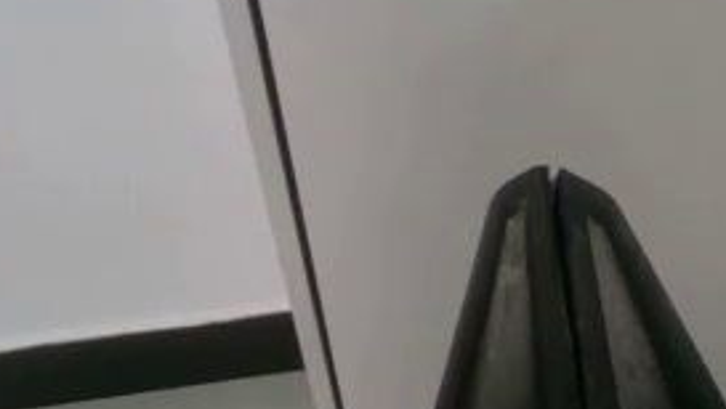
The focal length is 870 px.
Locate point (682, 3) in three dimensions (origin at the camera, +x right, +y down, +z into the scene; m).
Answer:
(0.111, -0.070, 0.295)

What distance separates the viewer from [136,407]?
2.645ft

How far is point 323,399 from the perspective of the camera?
0.400 meters

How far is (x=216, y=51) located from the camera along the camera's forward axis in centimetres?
61.7

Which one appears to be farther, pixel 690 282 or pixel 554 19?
pixel 690 282

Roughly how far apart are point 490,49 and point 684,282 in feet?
0.530

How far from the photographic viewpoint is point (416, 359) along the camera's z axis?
392 millimetres

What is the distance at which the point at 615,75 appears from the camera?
311mm

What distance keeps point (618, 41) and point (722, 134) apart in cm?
6.7

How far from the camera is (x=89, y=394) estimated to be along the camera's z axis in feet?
2.647

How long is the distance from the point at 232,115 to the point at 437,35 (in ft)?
1.231

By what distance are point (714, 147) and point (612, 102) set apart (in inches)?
2.09

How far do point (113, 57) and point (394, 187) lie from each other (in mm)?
351

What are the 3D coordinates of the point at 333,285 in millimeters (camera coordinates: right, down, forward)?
(-11, 33, 357)

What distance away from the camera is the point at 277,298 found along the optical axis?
2.513 ft

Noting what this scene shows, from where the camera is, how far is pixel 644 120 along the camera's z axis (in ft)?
1.066

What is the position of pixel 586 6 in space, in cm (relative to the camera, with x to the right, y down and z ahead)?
(7.6, -6.7, 29.2)

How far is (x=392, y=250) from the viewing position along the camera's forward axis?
350 millimetres

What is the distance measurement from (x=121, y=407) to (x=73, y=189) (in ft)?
0.757
